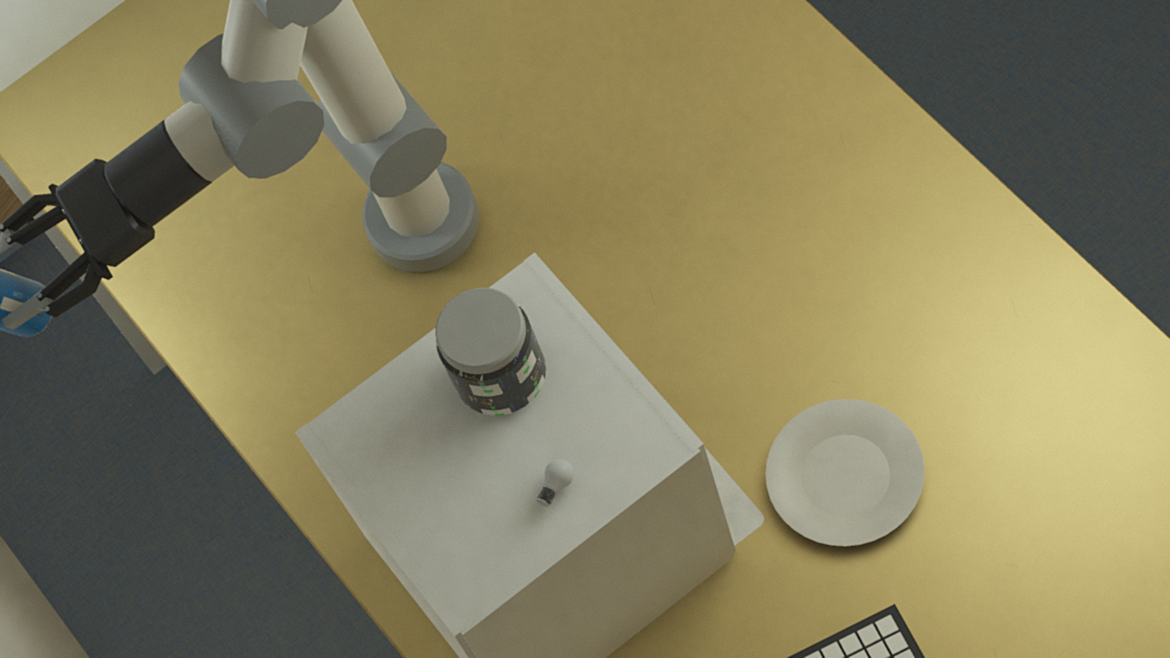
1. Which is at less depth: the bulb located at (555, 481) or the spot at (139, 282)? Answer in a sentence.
The bulb located at (555, 481) is closer.
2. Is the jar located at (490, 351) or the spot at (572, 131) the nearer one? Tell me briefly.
The jar located at (490, 351), by the look of it.
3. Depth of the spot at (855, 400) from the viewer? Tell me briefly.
2.42 m, roughly.
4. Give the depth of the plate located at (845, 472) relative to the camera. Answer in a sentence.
The depth is 2.40 m.
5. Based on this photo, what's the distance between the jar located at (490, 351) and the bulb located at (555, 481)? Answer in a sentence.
They're about 0.13 m apart.
